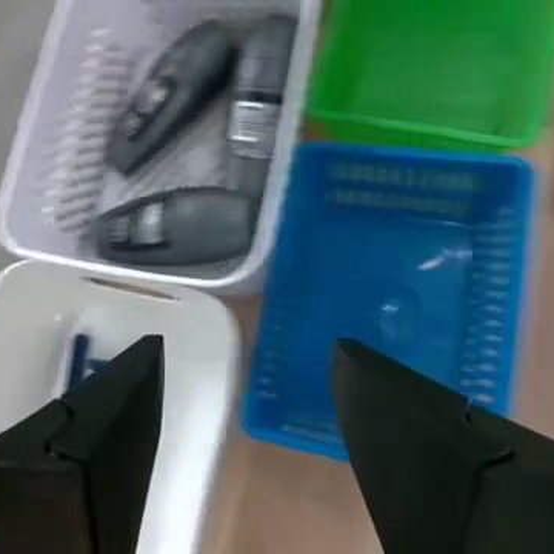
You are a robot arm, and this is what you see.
In a vertically flipped version of this photo, is the blue tray at (405, 239) on the right or left?
right
If the photo were mistakenly rotated 180 degrees and then flipped top-to-bottom, which side of centre would the green tray at (436, 70) be on, left or right?
left
If the blue tray at (405, 239) swapped spots with whatever lies at the centre of the frame, would the blue tray at (405, 239) head right or left?
left
